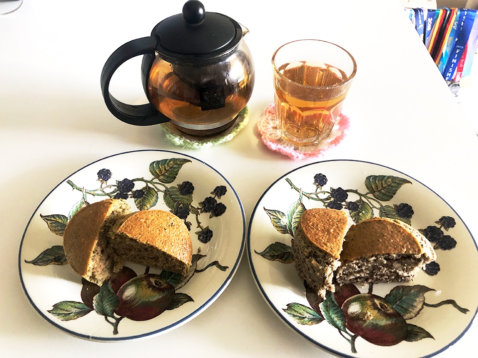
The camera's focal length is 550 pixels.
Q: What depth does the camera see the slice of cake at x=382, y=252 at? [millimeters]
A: 447 millimeters
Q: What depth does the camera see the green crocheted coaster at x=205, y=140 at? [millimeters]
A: 579 millimeters
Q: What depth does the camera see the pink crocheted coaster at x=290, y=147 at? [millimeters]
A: 573 millimeters
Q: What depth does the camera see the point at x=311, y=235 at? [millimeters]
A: 456 millimeters
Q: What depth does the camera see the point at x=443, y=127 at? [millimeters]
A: 595 millimeters
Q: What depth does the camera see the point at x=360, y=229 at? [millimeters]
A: 462 millimeters
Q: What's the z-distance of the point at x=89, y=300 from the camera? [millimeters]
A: 462 millimeters
